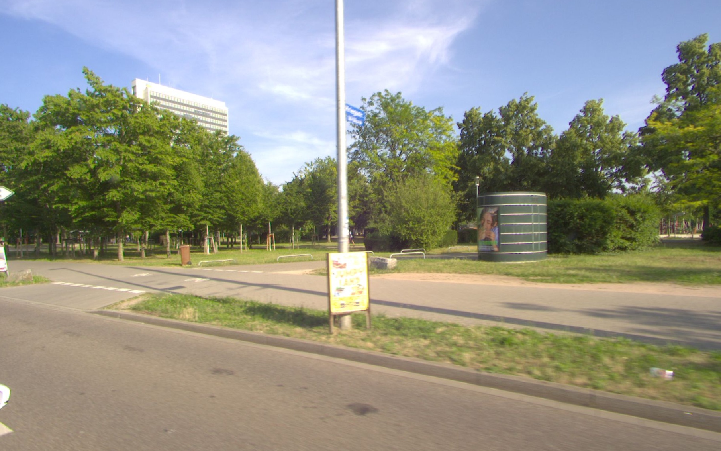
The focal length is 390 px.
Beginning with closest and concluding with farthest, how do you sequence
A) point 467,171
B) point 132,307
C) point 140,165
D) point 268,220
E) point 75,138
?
1. point 132,307
2. point 75,138
3. point 140,165
4. point 268,220
5. point 467,171

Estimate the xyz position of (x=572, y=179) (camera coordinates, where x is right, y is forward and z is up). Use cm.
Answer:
(1816, 3391, 380)

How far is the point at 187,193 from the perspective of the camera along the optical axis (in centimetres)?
2319

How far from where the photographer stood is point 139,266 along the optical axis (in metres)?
17.9

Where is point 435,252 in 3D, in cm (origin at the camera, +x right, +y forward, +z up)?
(472, 2463, -166)

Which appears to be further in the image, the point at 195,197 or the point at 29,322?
the point at 195,197

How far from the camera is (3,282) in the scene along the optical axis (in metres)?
13.4

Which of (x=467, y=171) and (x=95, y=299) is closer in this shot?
(x=95, y=299)

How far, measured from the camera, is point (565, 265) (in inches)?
534

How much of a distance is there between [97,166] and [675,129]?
26600mm

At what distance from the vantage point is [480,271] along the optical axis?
12.6 m

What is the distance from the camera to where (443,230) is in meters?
25.1

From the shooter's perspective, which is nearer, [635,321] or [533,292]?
[635,321]

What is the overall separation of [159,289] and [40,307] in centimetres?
265

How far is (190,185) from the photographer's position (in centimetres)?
2357

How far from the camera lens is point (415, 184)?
26765mm

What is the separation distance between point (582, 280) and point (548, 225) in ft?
32.1

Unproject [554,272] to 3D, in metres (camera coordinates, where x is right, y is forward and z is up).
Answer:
(5.66, 11.46, -1.33)

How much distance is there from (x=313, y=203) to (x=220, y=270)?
21.8 metres

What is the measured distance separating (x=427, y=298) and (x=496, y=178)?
33.3 metres

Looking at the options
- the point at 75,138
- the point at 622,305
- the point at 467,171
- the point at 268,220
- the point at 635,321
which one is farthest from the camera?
the point at 467,171

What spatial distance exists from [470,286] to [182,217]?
21079 mm

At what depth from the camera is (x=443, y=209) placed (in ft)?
82.5
